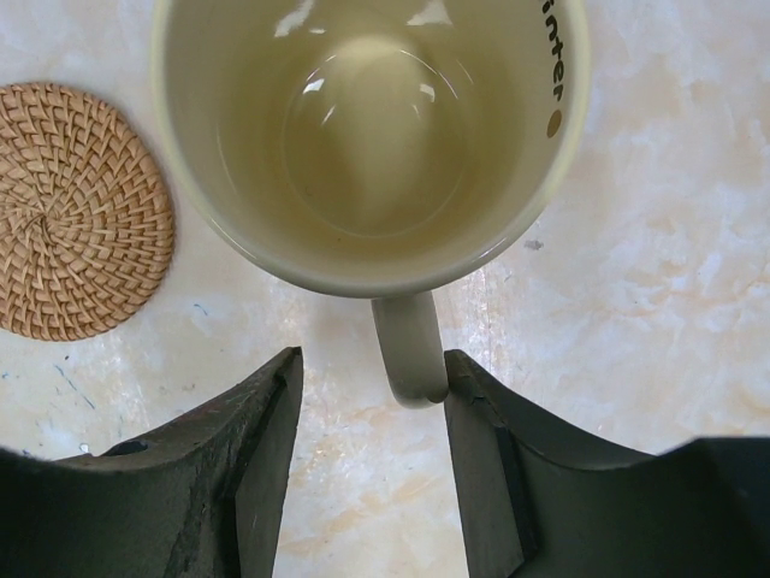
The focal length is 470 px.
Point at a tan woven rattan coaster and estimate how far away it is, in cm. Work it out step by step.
Location: (87, 222)
Opposite edges: (86, 94), (86, 336)
Span in the image = 336 - 94 = 242 px
Actual span ≈ 9.4 cm
Depth = focal length · actual span / span in the image = 470 · 9.4 / 242 = 18.3 cm
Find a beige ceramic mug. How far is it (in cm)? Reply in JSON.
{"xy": [369, 145], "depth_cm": 16.2}
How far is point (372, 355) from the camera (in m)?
0.197
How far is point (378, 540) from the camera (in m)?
0.211
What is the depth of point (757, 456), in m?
0.034
